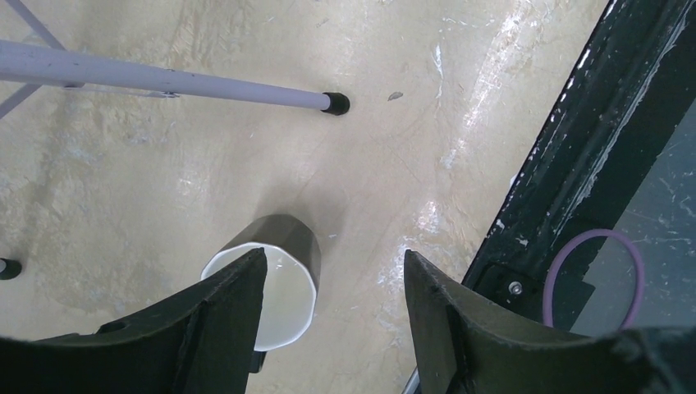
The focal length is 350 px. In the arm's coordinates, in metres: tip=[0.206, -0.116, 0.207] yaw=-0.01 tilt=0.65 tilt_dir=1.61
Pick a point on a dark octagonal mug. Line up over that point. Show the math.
Dark octagonal mug: pixel (287, 246)
Going straight down, the gripper lands at: (349, 186)
Offset right in the image ≈ -0.040 m
Offset up in the image ≈ -0.027 m
Image right, in the arm's axes = (cos(yaw), sin(yaw)) = (cos(-0.01), sin(-0.01)) = (1.000, -0.010)
Image up, in the arm's axes = (-sin(yaw), cos(yaw)) = (0.010, 1.000)
Move = offset right × image right + offset up × image up = -0.040 × (1.000, -0.010) + (-0.027) × (0.010, 1.000) = (-0.040, -0.027) m
New position = tip + move = (0.206, -0.116) + (-0.040, -0.027) = (0.166, -0.143) m
Distance to move = √((-0.040)² + (-0.027)²) = 0.048 m
Lined up before the move (within 0.02 m)? 0.048 ≥ 0.02, so no
